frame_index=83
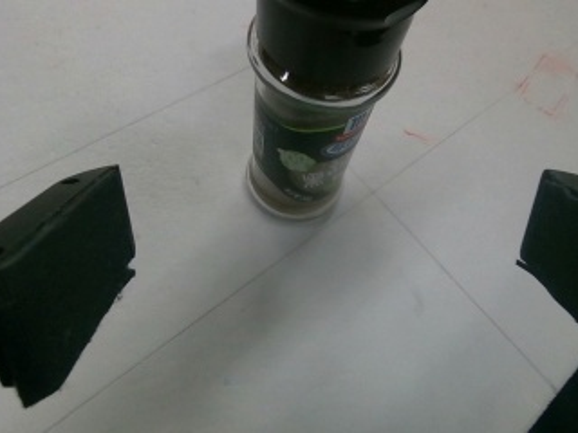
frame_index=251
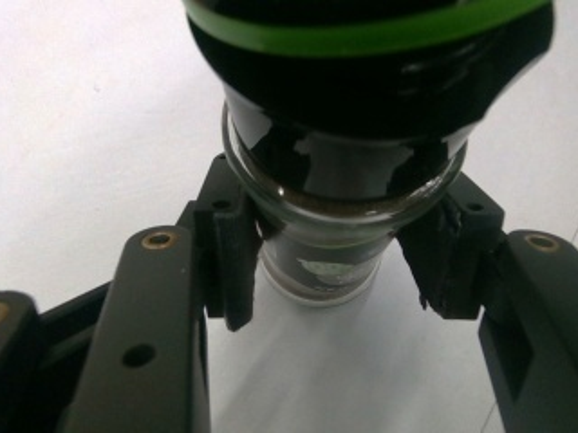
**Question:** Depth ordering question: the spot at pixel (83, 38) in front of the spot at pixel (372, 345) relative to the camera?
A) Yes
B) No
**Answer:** B) No

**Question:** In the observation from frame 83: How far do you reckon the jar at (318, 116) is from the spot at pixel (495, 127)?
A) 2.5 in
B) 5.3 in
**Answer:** B) 5.3 in

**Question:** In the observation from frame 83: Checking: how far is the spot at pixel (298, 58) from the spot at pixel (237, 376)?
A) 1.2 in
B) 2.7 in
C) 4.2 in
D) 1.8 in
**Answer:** C) 4.2 in

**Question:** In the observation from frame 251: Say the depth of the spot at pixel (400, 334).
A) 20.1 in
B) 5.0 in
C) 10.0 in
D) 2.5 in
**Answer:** B) 5.0 in

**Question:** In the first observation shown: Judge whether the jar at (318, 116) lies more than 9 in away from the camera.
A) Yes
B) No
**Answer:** B) No

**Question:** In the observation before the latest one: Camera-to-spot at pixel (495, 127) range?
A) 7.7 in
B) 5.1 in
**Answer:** A) 7.7 in

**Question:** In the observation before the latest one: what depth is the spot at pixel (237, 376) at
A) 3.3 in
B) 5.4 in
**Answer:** B) 5.4 in

